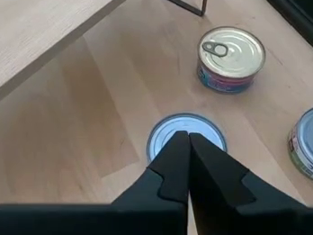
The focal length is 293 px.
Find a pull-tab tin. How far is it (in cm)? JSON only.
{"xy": [231, 58], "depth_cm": 36.0}
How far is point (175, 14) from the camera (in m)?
0.458
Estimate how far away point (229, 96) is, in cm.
37.6
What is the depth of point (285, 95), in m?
0.379
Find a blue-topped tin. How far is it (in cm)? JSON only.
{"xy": [184, 120], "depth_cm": 32.2}
